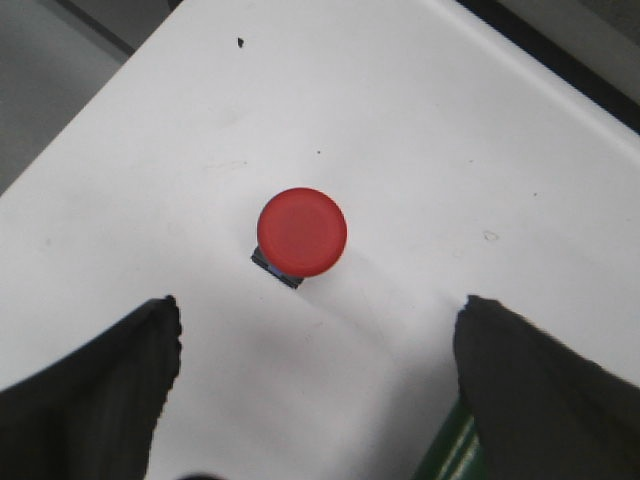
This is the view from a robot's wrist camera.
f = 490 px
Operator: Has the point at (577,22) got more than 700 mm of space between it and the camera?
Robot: No.
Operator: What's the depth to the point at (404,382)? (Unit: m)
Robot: 0.270 m.
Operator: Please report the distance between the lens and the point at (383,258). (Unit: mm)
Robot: 283 mm.
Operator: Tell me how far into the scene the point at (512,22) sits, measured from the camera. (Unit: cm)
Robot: 31.7 cm.
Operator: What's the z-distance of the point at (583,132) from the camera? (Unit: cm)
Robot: 31.5 cm.
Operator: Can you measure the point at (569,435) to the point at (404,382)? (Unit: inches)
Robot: 8.1 in.
